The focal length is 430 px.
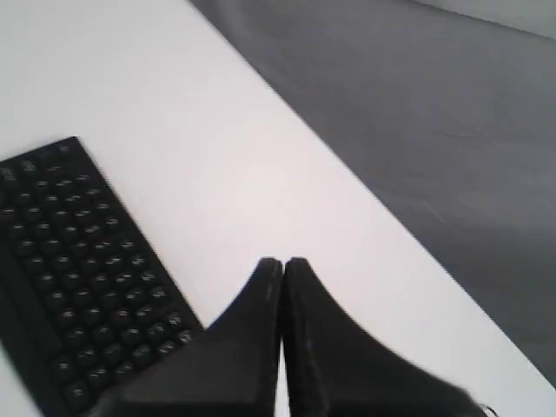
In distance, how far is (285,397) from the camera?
1.322ft

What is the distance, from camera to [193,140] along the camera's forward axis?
1.736 feet

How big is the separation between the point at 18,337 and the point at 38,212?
116 millimetres

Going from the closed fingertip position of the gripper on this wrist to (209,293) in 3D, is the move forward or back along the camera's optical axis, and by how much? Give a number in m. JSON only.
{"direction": "forward", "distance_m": 0.316}

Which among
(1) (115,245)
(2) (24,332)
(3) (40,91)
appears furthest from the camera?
(3) (40,91)

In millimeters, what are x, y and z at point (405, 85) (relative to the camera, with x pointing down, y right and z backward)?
(-222, 269, -905)

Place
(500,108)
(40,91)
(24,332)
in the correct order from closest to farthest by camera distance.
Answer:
(24,332) < (40,91) < (500,108)

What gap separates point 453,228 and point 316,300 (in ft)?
2.762

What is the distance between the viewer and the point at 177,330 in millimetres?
399

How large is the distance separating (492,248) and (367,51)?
48.2 cm

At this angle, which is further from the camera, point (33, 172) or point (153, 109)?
point (153, 109)

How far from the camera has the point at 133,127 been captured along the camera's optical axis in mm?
512

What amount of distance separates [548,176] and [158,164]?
0.681 meters

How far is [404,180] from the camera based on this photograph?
2.920 feet

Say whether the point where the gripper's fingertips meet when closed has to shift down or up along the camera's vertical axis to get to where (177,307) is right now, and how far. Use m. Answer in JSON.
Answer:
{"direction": "down", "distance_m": 0.077}

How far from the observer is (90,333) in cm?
37.8

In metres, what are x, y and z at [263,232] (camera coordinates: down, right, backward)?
(0.047, -0.016, -0.492)

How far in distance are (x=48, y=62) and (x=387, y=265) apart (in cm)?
47.7

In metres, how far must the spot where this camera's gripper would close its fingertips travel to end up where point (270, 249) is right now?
0.364

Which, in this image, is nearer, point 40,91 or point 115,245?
point 115,245

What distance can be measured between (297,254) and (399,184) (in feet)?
1.503

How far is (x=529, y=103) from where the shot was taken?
74.6 cm

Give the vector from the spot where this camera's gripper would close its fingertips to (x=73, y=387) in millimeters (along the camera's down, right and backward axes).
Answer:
(128, -169, -236)

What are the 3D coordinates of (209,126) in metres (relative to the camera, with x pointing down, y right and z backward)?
(-0.083, -0.087, -0.548)

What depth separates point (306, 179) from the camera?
552mm

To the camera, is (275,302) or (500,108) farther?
(500,108)

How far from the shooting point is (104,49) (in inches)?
21.98
